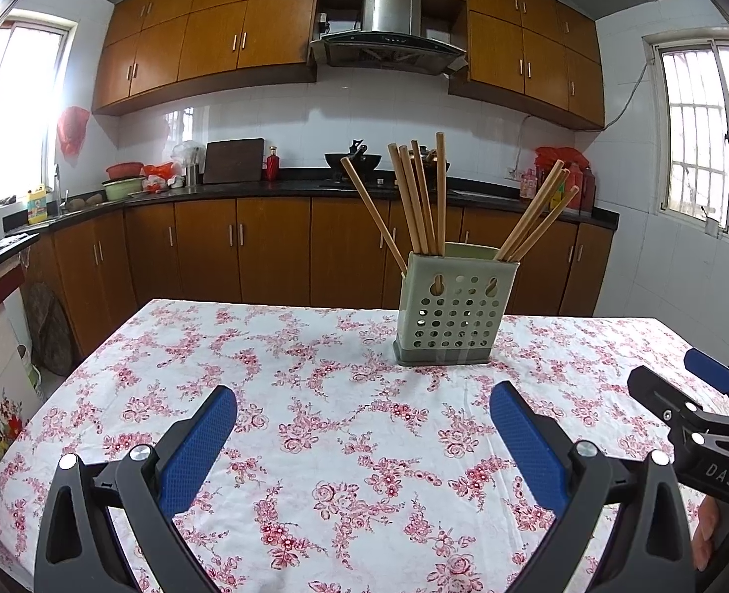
For pixel (461, 142) and the pale green perforated utensil holder located at (455, 309), which is farther from the camera? Answer: pixel (461, 142)
How far away from the viewer does the floral cloth located at (315, 398) sit (cm)? Answer: 30.6
More than 10 centimeters between the camera and pixel (423, 500)? Return a boolean. Answer: True
Range to pixel (615, 271) (cm)? Answer: 152.7
Could you estimate how far pixel (376, 455) is from the camera (cm)? Answer: 24.2
Which is at less depth: pixel (211, 504) or pixel (614, 224)? Answer: pixel (211, 504)
Give me the direct distance from the floral cloth located at (315, 398) to pixel (376, 455). In cm, please. Answer: 9.4
